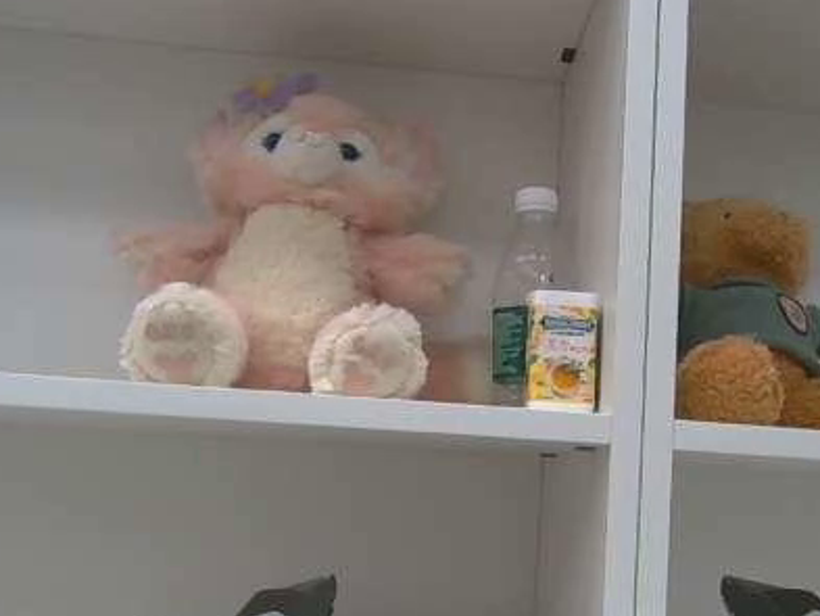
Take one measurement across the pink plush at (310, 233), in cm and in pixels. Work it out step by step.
Actual size ~ 19.6 cm
Edge pixels: (175, 225), (448, 242)
Size in pixels = sqrt((448 - 175)**2 + (242 - 225)**2) = 274 px
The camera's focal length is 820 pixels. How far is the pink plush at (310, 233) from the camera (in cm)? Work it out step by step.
Distance from the camera = focal length * actual size / size in pixels = 820 * 19.6 / 274 = 58.7 cm
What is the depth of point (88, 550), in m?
0.665
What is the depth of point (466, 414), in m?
0.472
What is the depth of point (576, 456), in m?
0.572
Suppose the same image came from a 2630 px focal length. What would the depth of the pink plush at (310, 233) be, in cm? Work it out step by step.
Distance from the camera = focal length * actual size / size in pixels = 2630 * 19.6 / 274 = 188.1 cm
